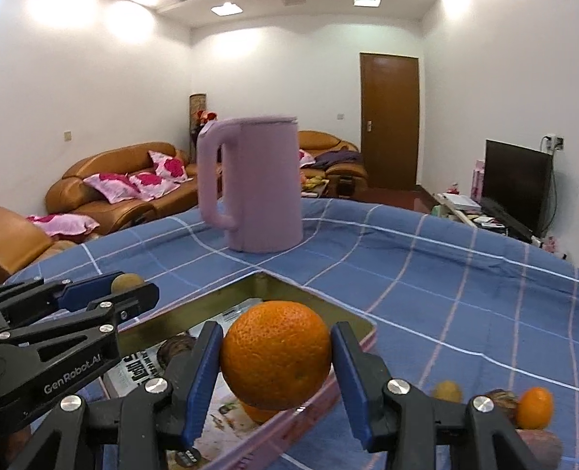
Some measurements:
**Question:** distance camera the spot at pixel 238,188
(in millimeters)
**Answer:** 444 millimeters

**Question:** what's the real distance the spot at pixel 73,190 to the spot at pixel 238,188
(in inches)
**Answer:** 88.0 inches

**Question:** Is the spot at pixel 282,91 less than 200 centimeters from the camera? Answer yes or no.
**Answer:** no

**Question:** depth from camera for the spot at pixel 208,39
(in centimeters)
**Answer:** 391.7 centimeters

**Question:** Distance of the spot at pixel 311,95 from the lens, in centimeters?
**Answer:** 402.8 centimeters

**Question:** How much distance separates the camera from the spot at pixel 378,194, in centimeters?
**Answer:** 403.2 centimeters

